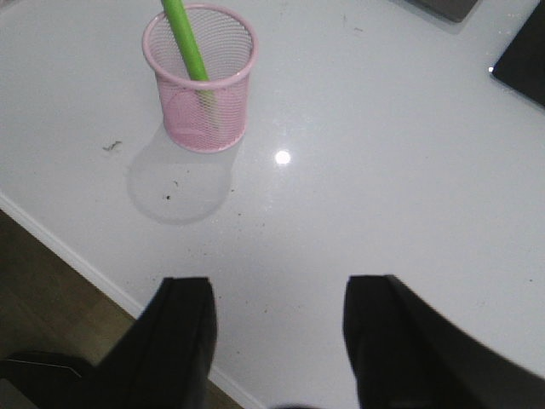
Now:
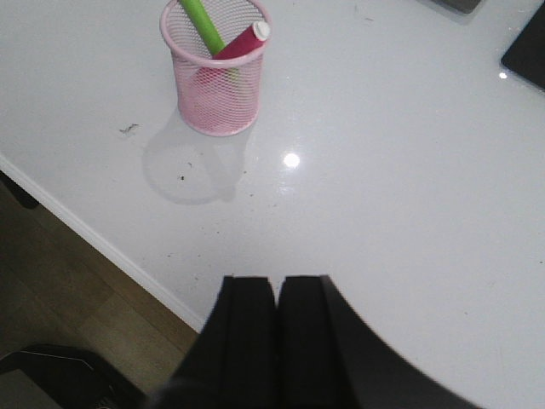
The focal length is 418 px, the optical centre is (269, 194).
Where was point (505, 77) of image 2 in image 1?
[494, 88]
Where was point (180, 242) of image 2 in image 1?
[167, 265]
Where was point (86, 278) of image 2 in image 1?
[73, 283]
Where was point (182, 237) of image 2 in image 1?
[168, 260]
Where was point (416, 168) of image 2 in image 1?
[406, 184]
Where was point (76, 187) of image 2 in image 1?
[57, 209]
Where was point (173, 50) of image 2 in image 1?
[156, 71]
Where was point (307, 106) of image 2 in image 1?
[296, 120]
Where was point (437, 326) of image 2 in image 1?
hidden
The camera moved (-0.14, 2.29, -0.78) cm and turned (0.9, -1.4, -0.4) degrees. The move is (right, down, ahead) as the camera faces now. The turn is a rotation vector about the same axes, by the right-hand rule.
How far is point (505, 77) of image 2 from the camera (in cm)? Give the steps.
Match in image 1: (494, 88)
Lens distortion: small
Corrected for the turn = (494, 88) rotated by (-0.9, 1.4, 0.4) degrees = (507, 95)
Disparity in y = 95 − 77 = 18 px
Pixels from centre = 95 − 194 = -99 px
Depth = (focal length × move down − pixels from centre × move ahead) ÷ disparity = (418 × 2.29 − (-99) × (-0.78)) ÷ 18 = (957.22 − 77.22) ÷ 18 = 880 ÷ 18 = 48.9 cm
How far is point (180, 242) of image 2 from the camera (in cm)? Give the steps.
Match in image 1: (167, 265)
Lens distortion: small
Corrected for the turn = (167, 265) rotated by (-0.9, 1.4, 0.4) degrees = (177, 271)
Disparity in y = 271 − 242 = 29 px
Pixels from centre = 271 − 194 = 77 px
Depth = (focal length × move down − pixels from centre × move ahead) ÷ disparity = (418 × 2.29 − 77 × (-0.78)) ÷ 29 = (957.22 − (-60.06)) ÷ 29 = 1017.28 ÷ 29 = 35.1 cm
